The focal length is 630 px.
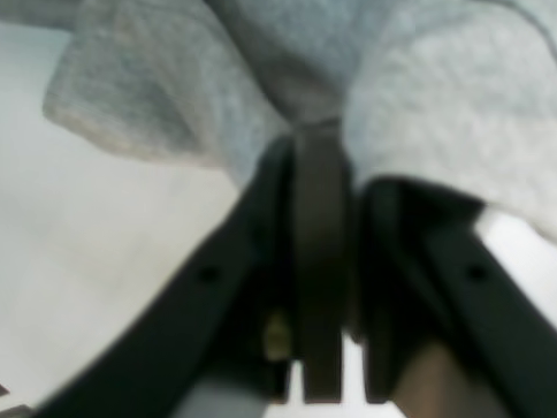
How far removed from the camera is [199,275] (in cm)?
8.6

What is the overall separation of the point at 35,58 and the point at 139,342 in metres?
0.218

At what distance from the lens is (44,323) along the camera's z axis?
27.0 centimetres

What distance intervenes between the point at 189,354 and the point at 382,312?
39 millimetres

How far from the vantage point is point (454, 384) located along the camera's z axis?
76 mm

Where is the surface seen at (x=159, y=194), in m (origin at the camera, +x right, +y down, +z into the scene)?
(-0.043, -0.005, 0.237)

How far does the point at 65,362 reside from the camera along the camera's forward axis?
264 millimetres

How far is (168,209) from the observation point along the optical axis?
0.770 feet

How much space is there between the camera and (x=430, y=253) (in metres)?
0.087

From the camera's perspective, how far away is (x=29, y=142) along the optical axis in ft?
0.889

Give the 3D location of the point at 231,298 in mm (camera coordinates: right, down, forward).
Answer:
(-6, 11, 81)

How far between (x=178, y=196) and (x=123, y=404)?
172 mm

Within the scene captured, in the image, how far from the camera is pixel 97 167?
0.252 m

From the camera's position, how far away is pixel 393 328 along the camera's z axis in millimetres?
98

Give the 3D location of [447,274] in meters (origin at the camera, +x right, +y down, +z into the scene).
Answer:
(0.023, 0.009, 0.082)
